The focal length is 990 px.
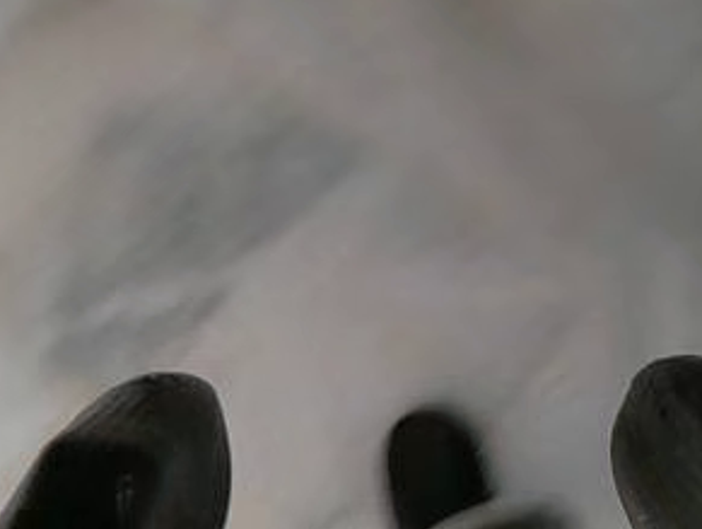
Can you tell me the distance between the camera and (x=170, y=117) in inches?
27.57

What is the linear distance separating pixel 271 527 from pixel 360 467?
74mm

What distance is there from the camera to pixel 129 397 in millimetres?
88

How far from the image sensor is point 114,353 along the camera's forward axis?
675mm

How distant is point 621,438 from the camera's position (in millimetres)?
105

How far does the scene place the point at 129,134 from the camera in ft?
2.304

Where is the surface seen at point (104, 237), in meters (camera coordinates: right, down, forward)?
(-0.170, -0.018, 0.687)

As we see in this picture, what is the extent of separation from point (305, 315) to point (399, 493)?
0.135 metres

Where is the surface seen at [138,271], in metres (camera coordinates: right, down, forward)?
(-0.146, 0.006, 0.680)

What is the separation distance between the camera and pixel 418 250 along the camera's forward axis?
0.670 m

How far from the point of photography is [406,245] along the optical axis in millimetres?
670

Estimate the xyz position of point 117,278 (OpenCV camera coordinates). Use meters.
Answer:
(-0.161, 0.011, 0.681)

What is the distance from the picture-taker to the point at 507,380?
65.6cm

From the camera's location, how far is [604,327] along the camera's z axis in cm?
67.1
